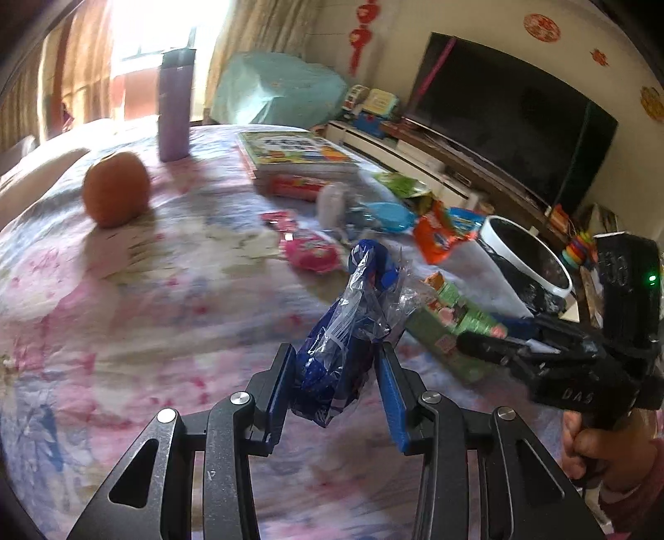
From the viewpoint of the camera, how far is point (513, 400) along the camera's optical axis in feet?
0.61

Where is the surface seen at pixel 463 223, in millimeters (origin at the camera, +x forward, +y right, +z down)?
(293, 160, -77)

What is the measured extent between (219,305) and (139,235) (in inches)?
5.80

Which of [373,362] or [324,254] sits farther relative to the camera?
[324,254]

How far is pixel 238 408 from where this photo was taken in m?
0.07

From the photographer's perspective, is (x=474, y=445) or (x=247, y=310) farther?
(x=247, y=310)

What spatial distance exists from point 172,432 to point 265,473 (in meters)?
0.10

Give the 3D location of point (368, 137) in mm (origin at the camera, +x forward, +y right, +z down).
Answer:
(1470, 209, -938)

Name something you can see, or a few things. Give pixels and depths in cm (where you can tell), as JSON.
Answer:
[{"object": "white bin", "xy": [527, 258]}, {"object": "flowered tablecloth", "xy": [125, 316], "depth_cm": 16.4}]

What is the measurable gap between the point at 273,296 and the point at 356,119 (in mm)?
1758

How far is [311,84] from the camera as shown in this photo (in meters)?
1.46

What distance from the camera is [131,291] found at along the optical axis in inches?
7.06

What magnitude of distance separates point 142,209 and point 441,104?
5.223 ft

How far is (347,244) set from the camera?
26.2 centimetres

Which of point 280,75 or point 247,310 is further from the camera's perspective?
point 280,75

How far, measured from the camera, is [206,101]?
160.7cm

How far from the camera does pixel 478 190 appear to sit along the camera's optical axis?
1156mm

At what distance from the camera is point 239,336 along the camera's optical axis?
0.18 meters
